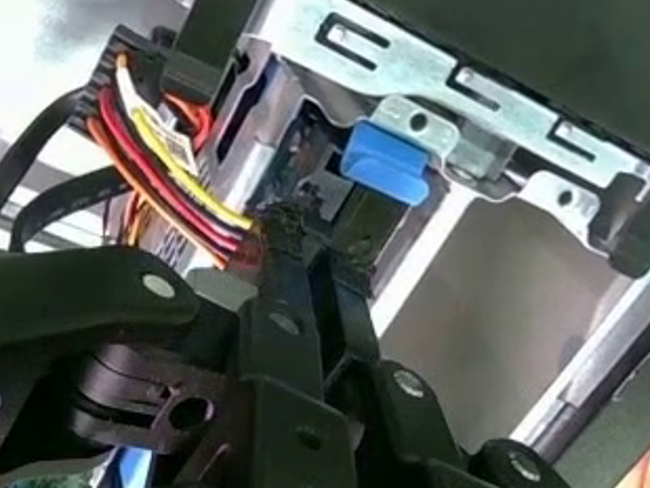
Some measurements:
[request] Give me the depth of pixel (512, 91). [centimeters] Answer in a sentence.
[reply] In camera coordinates, pixel (512, 91) has a depth of 14.9 centimeters.
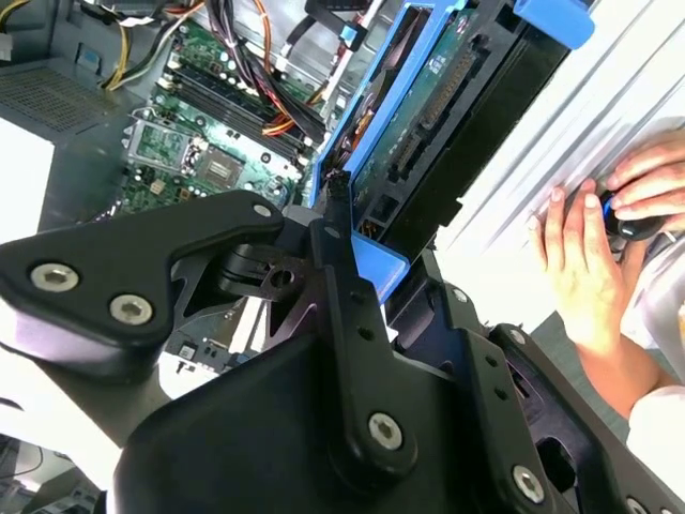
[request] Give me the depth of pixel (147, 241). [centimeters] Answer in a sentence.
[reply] In camera coordinates, pixel (147, 241) has a depth of 8.0 centimeters.
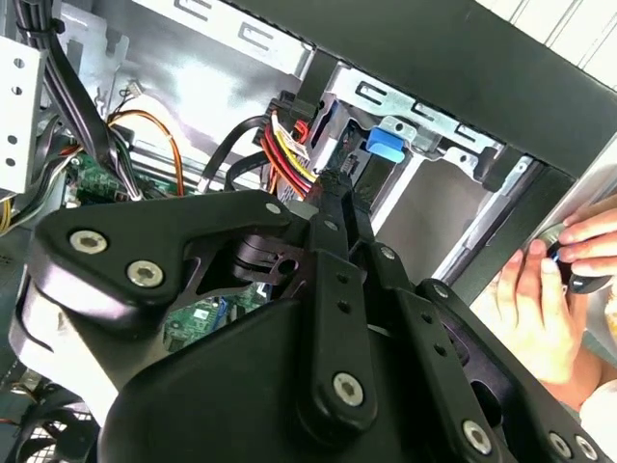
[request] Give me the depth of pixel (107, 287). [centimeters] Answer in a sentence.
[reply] In camera coordinates, pixel (107, 287) has a depth of 6.5 centimeters.
